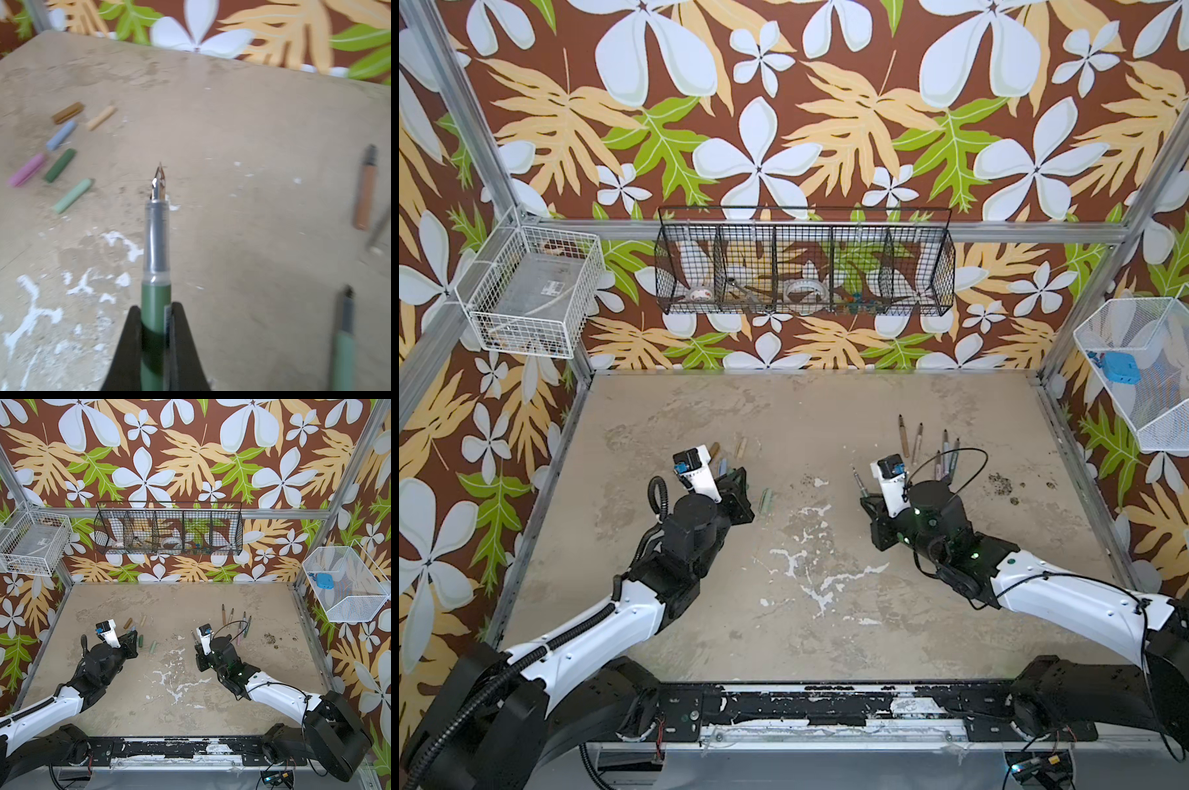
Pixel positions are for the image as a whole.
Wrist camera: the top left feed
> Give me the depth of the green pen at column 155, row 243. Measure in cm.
8.5
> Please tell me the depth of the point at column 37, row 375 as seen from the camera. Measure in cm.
17.3
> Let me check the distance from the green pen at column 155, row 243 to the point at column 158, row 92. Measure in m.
0.365
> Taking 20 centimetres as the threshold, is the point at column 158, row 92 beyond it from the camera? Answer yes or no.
yes
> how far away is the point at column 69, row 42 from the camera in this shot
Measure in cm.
49.9
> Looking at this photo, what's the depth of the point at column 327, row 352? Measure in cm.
20.9
